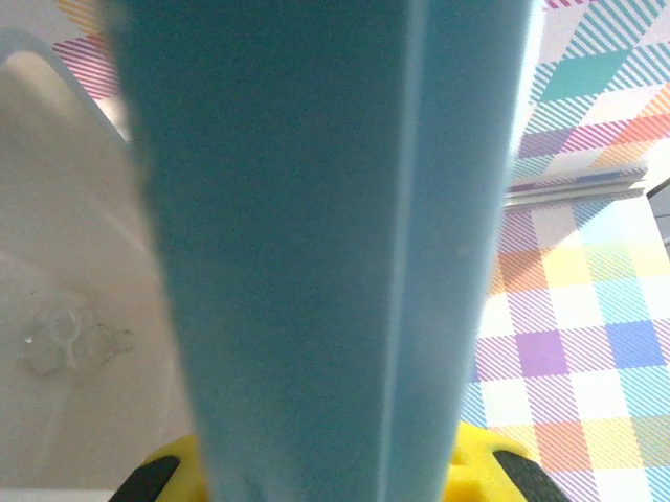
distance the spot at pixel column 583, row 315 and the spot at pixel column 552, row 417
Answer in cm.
21.7
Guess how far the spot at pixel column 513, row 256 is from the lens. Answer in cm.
89.7
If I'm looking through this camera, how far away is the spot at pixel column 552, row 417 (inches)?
31.5
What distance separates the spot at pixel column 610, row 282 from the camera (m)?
0.846
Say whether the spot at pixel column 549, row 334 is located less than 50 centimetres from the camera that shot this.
nope
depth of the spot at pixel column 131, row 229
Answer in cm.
37.7
